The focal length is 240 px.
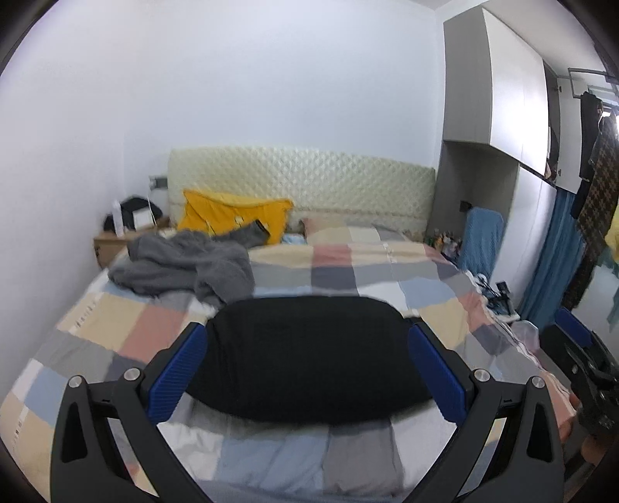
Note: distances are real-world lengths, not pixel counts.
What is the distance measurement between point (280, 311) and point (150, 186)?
1484 mm

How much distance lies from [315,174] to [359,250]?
547 mm

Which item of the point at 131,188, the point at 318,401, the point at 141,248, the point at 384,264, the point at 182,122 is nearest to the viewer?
the point at 318,401

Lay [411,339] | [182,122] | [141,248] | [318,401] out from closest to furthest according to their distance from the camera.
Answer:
[411,339] < [318,401] < [141,248] < [182,122]

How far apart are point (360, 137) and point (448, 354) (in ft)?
4.968

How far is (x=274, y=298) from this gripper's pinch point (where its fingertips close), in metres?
0.422

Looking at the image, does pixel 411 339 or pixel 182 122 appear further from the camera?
pixel 182 122

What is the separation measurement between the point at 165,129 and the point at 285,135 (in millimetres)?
815

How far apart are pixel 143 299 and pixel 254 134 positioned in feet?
3.629

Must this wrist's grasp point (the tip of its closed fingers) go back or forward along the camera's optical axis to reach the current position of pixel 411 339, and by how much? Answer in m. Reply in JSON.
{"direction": "back", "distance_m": 0.022}

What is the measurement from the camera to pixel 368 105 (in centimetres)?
126.5

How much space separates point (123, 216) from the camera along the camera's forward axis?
1.205m

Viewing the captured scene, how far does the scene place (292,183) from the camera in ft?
4.449

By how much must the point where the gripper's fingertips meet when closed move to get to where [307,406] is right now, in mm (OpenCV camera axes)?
(2, 221, 216)

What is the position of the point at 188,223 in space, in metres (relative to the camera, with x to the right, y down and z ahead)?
(-0.649, -0.174, 1.197)

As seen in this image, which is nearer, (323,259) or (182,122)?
(323,259)

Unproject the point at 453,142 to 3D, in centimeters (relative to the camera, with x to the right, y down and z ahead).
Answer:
(98.5, -76.0, 124.6)

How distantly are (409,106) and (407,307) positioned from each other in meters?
1.324

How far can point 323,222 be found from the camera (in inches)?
52.86

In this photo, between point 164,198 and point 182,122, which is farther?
point 164,198

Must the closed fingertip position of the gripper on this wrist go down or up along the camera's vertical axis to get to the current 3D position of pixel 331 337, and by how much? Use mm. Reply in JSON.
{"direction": "down", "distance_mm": 116}

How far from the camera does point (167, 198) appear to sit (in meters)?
1.410

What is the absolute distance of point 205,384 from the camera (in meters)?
0.333

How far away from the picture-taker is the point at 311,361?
1.237 ft

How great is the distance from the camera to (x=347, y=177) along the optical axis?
136.3 cm

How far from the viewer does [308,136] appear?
52.12 inches

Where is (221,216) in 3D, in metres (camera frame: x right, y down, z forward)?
(-0.468, -0.215, 1.237)
